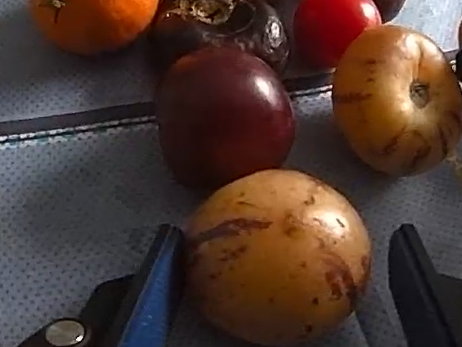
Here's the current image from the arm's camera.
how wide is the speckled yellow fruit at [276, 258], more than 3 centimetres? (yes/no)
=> yes
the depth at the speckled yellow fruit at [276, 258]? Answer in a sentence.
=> Looking through the camera, the speckled yellow fruit at [276, 258] is about 0.104 metres away.
